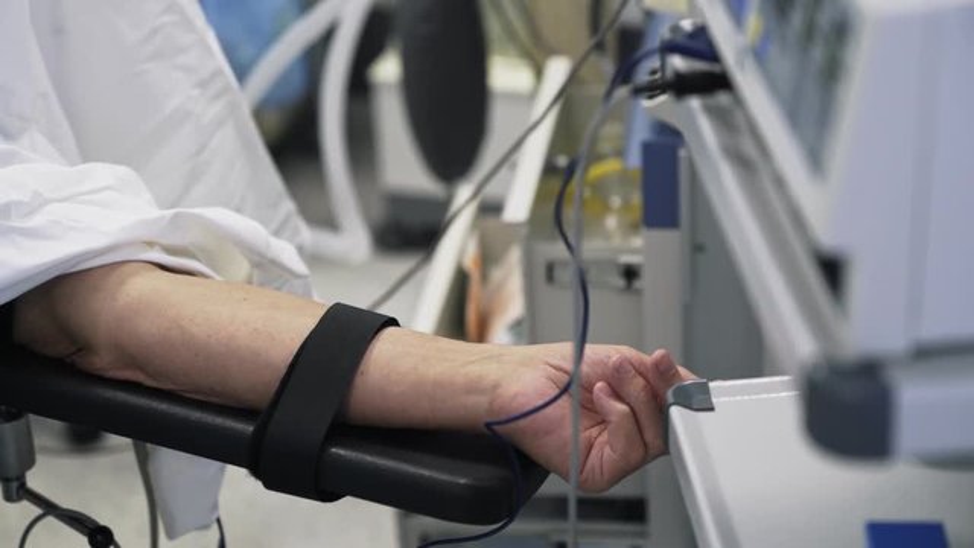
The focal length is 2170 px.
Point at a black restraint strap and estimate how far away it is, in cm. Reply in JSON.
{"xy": [312, 401], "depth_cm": 152.6}
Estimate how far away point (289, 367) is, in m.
1.544
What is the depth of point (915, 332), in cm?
120.7
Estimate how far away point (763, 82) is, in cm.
131.2
